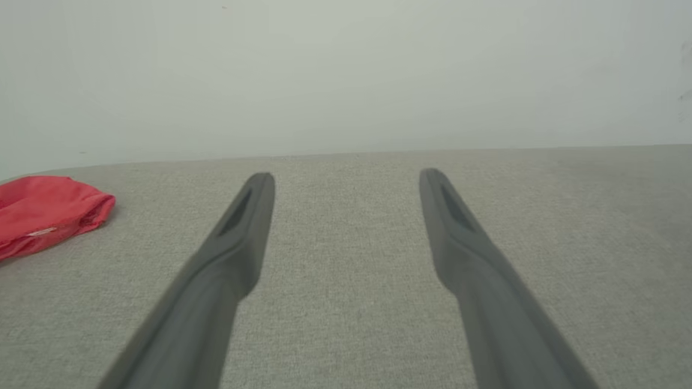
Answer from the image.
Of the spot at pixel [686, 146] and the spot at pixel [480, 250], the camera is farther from the spot at pixel [686, 146].
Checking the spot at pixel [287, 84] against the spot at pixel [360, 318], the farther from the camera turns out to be the spot at pixel [287, 84].
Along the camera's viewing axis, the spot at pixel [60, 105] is fifty-eight centimetres out.
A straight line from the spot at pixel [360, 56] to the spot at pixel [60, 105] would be forty-eight centimetres long.
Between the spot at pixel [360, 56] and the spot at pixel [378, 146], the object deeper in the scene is the spot at pixel [378, 146].
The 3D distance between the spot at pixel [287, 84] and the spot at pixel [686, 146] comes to sixty-two centimetres.
